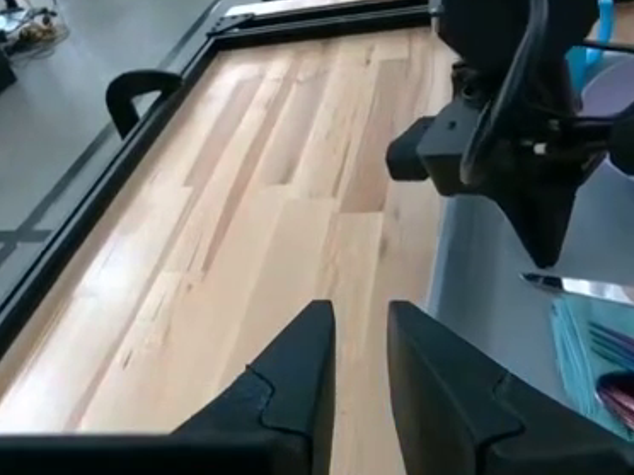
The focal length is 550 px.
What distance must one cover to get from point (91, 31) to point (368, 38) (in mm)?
4015

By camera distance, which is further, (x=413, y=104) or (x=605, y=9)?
(x=413, y=104)

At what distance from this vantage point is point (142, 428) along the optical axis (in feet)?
1.139

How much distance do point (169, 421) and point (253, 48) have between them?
59.1 cm

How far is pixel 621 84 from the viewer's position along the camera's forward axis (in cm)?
49.0

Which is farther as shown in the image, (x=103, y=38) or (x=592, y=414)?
(x=103, y=38)

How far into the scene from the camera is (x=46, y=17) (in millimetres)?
4040

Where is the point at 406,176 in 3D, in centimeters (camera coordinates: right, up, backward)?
(6.2, 4.3, -38.5)

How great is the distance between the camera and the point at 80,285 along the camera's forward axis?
0.467m

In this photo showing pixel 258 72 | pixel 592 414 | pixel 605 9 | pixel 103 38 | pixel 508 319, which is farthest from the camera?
pixel 103 38

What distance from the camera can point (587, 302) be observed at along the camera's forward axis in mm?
342

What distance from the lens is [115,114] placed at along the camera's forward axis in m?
0.708

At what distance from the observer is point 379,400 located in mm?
329

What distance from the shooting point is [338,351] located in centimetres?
36.3

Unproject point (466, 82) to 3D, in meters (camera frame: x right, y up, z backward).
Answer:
(0.082, 0.085, -0.301)

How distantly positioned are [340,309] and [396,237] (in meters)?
0.082

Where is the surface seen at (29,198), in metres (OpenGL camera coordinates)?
(-1.268, 0.174, -2.426)

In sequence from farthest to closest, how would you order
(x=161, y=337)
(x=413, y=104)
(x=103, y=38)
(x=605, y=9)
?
(x=103, y=38) → (x=413, y=104) → (x=605, y=9) → (x=161, y=337)

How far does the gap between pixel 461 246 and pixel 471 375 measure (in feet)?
1.122

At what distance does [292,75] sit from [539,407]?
68.1cm

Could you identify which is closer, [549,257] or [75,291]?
[549,257]

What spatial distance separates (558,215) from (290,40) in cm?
54.9

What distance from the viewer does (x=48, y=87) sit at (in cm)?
342.6
